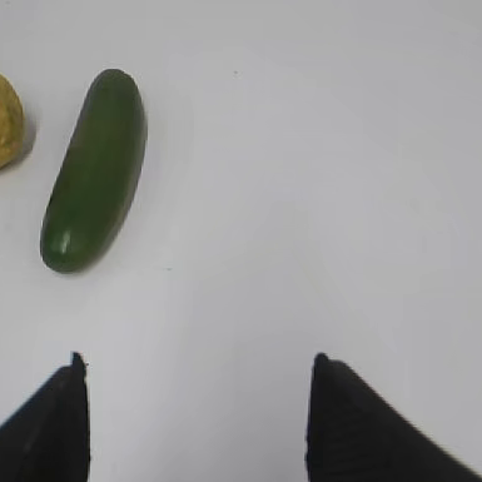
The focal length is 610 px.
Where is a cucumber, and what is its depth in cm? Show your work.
Position in the image: (98, 175)
Opposite edges: (62, 161), (135, 188)
Span in pixels = sqrt((135 - 62)^2 + (188 - 161)^2) = 78 px
True span: about 5.2 cm
Distance = focal length * true span / span in pixels = 610 * 5.2 / 78 = 40.7 cm
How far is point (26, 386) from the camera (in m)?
0.352
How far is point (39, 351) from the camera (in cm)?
36.5
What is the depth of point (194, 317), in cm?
38.4
